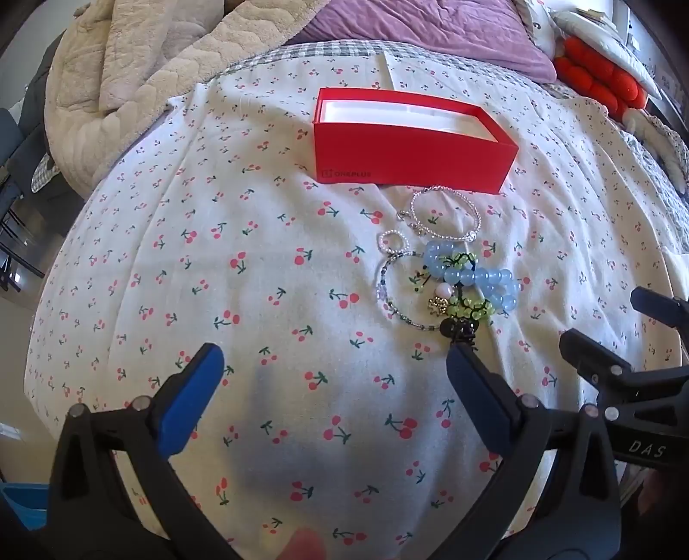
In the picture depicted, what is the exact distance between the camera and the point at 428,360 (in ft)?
0.475

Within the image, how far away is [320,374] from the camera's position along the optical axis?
14.0cm

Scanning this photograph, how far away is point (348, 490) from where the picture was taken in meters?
0.105

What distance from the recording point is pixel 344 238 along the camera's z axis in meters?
0.188

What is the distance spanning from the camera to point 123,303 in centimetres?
18.0

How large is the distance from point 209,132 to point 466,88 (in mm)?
410

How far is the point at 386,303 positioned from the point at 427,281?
35 mm

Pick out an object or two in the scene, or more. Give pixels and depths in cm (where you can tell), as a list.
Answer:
- red box (414, 142): 18.3 cm
- blue bead bracelet (474, 276)
- thin beaded bracelet (390, 293)
- cherry-print bed sheet (259, 216): 20.6 cm
- dark blue ornament (459, 328): 14.6 cm
- silver chain bracelet (446, 213)

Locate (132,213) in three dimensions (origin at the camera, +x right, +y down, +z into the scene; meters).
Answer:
(-0.241, -0.070, 0.246)

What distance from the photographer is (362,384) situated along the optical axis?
0.138 m

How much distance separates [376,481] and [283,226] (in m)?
0.182

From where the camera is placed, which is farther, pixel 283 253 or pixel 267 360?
pixel 283 253

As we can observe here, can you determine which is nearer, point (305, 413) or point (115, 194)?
point (305, 413)

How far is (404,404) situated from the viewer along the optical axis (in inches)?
5.14

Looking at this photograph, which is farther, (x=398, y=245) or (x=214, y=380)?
(x=398, y=245)

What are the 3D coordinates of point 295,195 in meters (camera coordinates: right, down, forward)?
(-0.031, -0.062, 0.208)

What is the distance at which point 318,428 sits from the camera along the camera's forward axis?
124 mm

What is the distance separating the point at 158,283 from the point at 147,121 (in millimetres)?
388
